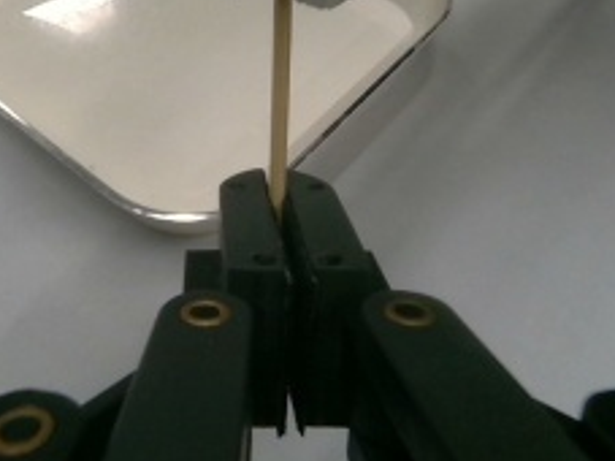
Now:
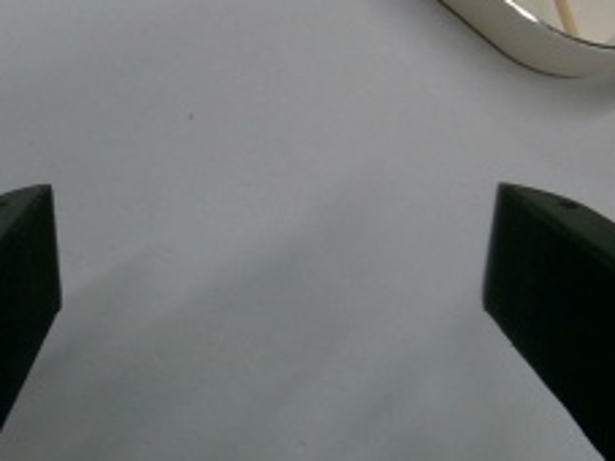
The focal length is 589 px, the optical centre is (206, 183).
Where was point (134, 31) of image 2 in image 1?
out of view
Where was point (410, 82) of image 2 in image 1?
[28, 285]
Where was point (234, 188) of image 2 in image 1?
out of view
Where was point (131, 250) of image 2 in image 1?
out of view
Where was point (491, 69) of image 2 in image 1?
[126, 243]
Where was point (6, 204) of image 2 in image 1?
on the gripper
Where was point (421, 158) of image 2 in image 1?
[22, 382]
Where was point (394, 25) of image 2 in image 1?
[24, 216]
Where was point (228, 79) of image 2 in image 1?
out of view
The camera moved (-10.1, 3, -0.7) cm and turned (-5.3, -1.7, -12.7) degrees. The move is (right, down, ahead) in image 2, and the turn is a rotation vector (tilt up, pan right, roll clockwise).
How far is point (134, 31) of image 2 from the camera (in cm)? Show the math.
In image 1: out of view, so can't triangulate
Depth ≈ 15.9 cm
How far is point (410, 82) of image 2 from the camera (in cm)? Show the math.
In image 1: (28, 285)
Lens distortion: small
With the camera's turn undone = (28, 285) rotated by (5.3, 1.7, 12.7) degrees = (36, 191)
Parallax in x = 36 − 410 = -374 px
Pixels from centre = 36 − 206 = -170 px
Depth = (focal length × move right − pixels from centre × move ahead) ÷ parallax = (589 × (-10.1) − (-170) × (-0.7)) ÷ (-374) = (-5948.9 − 119) ÷ (-374) = -6067.9 ÷ (-374) = 16.2 cm
